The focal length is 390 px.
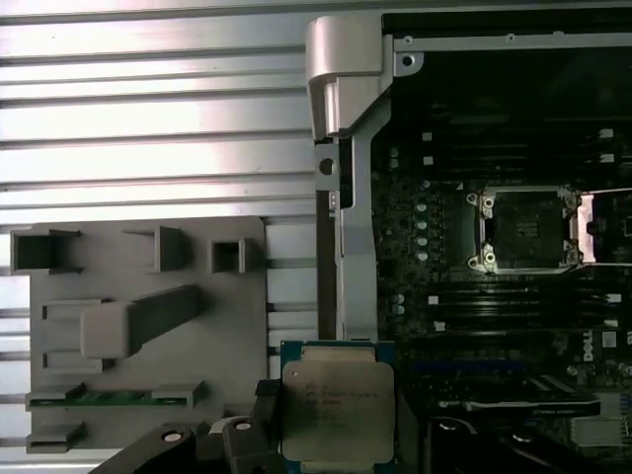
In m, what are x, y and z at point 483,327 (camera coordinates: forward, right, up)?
(0.332, 0.144, -0.073)

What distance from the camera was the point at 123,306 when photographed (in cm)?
21.6

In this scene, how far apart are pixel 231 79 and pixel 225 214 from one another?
0.127m

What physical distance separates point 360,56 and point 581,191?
0.251 metres

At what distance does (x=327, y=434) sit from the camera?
0.148m

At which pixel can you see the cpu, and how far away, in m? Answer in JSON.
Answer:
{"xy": [338, 410], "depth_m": 0.149}

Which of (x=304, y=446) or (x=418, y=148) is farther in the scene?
(x=418, y=148)

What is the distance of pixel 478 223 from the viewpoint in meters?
0.332

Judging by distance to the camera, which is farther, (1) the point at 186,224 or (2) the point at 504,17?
(1) the point at 186,224

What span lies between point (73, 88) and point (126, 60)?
0.188ft

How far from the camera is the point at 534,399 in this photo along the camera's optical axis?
0.264 metres

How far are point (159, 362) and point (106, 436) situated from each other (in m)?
0.084

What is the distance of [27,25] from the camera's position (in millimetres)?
371

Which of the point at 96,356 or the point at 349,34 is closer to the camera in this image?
the point at 349,34

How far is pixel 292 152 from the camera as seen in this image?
1.183 ft

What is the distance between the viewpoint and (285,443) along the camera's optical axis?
14.8 centimetres

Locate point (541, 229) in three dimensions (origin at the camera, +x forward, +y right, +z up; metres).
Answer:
(0.330, 0.193, 0.010)

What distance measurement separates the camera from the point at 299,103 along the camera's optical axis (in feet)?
1.186
